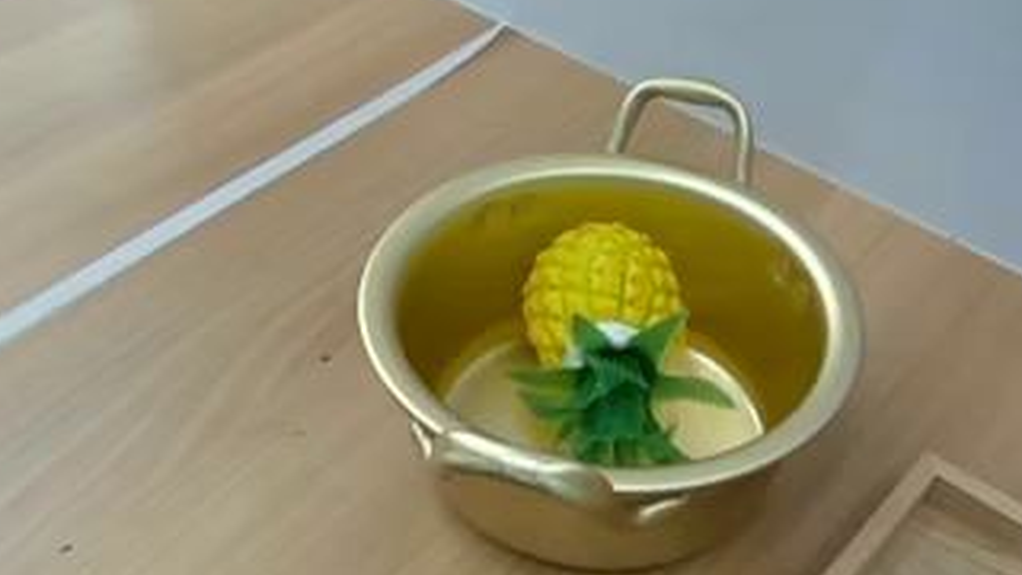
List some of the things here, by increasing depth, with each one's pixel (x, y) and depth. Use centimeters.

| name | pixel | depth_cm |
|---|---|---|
| yellow toy pineapple | [605, 314] | 43.1 |
| gold metal pot | [774, 311] | 45.6 |

